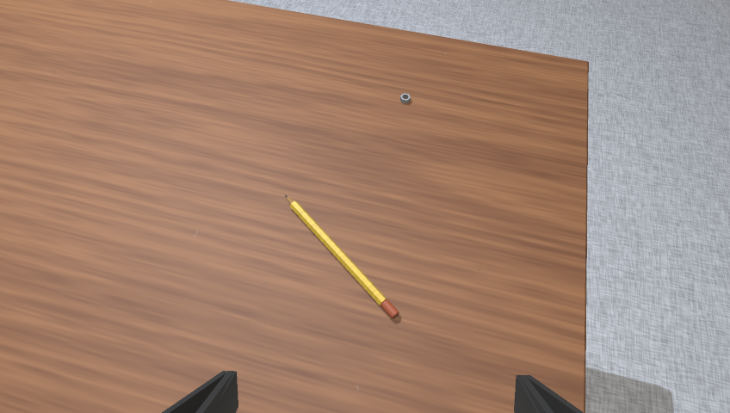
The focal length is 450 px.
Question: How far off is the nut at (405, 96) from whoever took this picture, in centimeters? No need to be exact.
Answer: Maybe 48 centimeters.

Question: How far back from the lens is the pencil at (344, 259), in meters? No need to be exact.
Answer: Looks like 0.37 meters.

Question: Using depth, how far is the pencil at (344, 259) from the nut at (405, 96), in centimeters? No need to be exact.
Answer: Roughly 20 centimeters.

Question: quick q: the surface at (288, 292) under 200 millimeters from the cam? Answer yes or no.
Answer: No.

